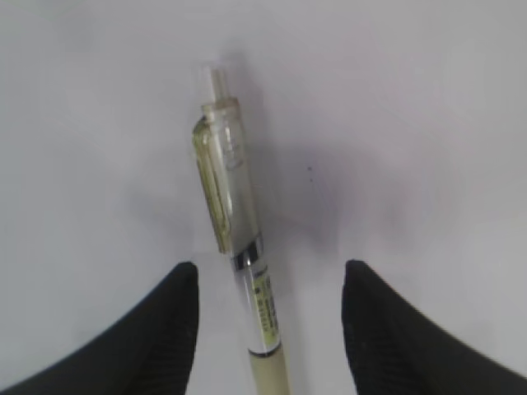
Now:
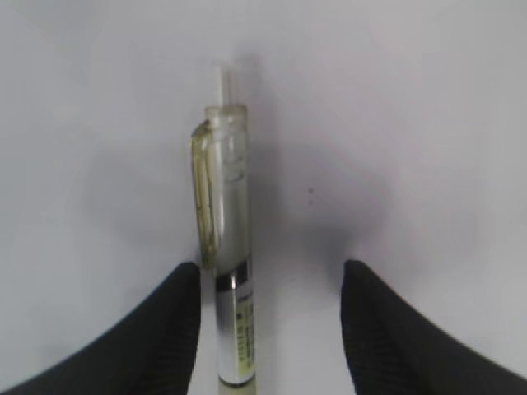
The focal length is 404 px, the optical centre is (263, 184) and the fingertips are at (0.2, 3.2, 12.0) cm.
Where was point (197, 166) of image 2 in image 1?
[202, 162]
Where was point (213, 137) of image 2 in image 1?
[211, 130]
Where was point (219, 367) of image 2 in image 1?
[246, 338]
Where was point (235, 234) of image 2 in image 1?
[242, 218]
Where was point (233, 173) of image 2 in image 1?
[233, 160]
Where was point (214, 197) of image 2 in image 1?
[220, 187]
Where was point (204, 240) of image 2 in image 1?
[217, 226]
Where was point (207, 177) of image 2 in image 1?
[212, 169]
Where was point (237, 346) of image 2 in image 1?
[260, 318]
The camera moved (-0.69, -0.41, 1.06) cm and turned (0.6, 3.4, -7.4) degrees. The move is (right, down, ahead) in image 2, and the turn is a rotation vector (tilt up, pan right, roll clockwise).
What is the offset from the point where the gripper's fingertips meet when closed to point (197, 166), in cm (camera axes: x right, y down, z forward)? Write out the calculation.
Same point in image 1: (202, 162)
Lens distortion: small
Without the rotation = (202, 162) rotated by (-0.6, -3.4, 7.4) degrees = (180, 157)
Shift in x = 180 − 197 = -17 px
Pixels from centre = 180 − 263 = -83 px
Depth = (focal length × move right − pixels from centre × move ahead) / shift = (404 × (-0.69) − (-83) × 1.06) / (-17) = (-278.76 − (-87.98)) / (-17) = -190.78 / (-17) = 11.2 cm
Right of the camera = (x − centre x) × depth / focal length = (197 − 263) × 11.2 / 404 = -1.8 cm
Down from the camera = (y − centre y) × depth / focal length = (166 − 184) × 11.2 / 404 = -0.5 cm
Offset = (right, down, depth) − fingertips = (-1.8, -0.5, 11.2) − (0.2, 3.2, 12.0) = (-2.0, -3.7, -0.8) cm
Would closing now pinch that exact spot? no
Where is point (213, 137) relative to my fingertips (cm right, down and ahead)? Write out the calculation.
Same point in image 1: (211, 130)
Lens distortion: small
Without the rotation = (211, 130) rotated by (-0.6, -3.4, 7.4) degrees = (194, 126)
Shift in x = 194 − 213 = -19 px
Pixels from centre = 194 − 263 = -69 px
Depth = (focal length × move right − pixels from centre × move ahead) / shift = (404 × (-0.69) − (-69) × 1.06) / (-19) = (-278.76 − (-73.14)) / (-19) = -205.62 / (-19) = 10.8 cm
Right of the camera = (x − centre x) × depth / focal length = (213 − 263) × 10.8 / 404 = -1.3 cm
Down from the camera = (y − centre y) × depth / focal length = (137 − 184) × 10.8 / 404 = -1.3 cm
Offset = (right, down, depth) − fingertips = (-1.3, -1.3, 10.8) − (0.2, 3.2, 12.0) = (-1.5, -4.5, -1.2) cm
Would closing now pinch that exact spot? no
